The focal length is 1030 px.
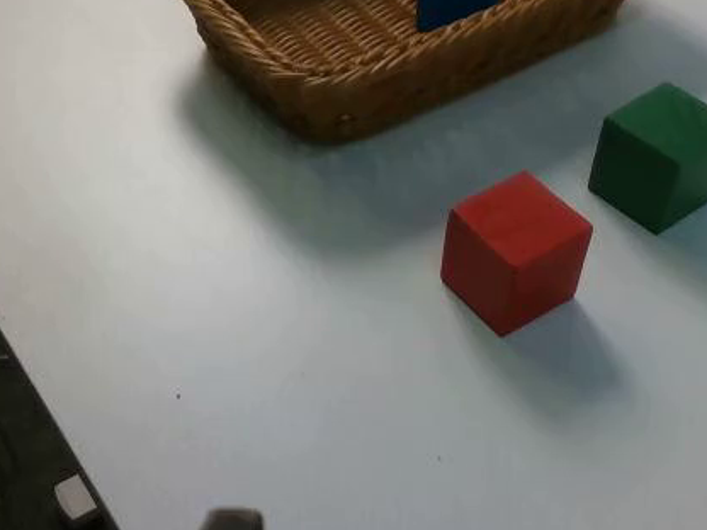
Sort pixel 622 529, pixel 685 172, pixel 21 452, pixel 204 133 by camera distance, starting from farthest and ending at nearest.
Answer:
pixel 21 452 → pixel 204 133 → pixel 685 172 → pixel 622 529

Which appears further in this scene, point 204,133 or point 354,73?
point 204,133

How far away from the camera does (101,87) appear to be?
0.648 metres

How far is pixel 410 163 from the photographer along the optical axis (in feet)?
1.986

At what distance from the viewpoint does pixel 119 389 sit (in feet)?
1.585

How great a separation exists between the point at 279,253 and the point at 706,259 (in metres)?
0.224

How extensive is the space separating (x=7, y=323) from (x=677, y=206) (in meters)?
0.353

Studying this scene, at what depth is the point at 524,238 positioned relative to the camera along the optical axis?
0.493 m

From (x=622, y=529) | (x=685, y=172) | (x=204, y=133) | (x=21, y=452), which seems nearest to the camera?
(x=622, y=529)

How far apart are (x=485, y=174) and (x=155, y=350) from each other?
220 mm

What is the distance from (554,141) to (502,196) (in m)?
0.124

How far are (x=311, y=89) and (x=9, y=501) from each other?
1.001 meters

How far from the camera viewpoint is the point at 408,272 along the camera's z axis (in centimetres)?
54.3

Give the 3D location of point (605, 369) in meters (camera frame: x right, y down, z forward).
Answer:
(0.121, 0.050, 0.502)

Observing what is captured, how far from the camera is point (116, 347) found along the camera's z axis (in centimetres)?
50.1

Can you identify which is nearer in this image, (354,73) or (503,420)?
(503,420)

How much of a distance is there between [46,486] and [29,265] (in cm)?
91.7

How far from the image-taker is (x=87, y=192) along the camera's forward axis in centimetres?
58.0

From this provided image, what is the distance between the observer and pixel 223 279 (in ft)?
1.760

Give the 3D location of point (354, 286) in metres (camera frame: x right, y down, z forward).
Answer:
(0.000, 0.011, 0.535)

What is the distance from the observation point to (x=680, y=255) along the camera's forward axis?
558 millimetres

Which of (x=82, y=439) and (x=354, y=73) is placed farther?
(x=354, y=73)

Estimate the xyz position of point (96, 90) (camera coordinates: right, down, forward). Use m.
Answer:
(-0.161, -0.109, 0.646)
